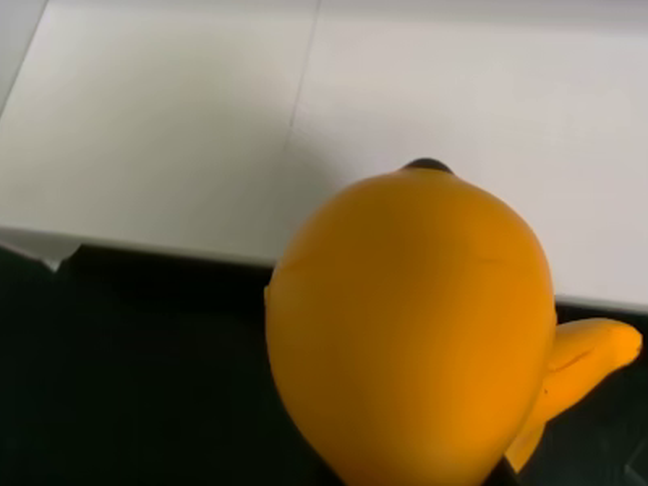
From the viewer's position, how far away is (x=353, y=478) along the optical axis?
6.9 centimetres

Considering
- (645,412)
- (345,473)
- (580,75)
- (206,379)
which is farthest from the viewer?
(206,379)

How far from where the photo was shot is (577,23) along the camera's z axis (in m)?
0.258

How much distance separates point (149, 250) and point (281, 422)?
4.98 inches

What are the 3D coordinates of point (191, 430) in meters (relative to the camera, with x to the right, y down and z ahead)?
(-0.078, 0.112, 0.318)

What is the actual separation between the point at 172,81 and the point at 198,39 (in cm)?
2.9

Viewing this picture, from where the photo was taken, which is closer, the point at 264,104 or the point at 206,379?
the point at 264,104

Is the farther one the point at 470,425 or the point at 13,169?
the point at 13,169

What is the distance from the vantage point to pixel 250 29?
29.6 cm

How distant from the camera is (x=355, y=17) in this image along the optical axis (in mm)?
286

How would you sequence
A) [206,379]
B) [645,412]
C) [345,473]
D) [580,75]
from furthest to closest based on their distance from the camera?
1. [206,379]
2. [645,412]
3. [580,75]
4. [345,473]

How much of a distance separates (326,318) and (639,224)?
0.195 meters

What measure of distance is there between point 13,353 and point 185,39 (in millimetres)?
231

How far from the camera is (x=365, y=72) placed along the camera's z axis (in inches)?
10.71

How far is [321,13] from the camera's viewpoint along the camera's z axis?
29.0cm

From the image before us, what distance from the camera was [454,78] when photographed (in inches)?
10.27

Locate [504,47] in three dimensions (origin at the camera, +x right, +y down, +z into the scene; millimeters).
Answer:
(92, -99, 261)

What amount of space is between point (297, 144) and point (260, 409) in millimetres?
158

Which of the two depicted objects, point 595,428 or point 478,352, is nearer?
point 478,352

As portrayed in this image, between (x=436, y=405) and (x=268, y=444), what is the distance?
25.8 cm

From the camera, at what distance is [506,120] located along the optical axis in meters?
0.247

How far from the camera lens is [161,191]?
27.0cm

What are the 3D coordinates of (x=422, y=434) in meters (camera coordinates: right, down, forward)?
(0.014, 0.026, 0.070)
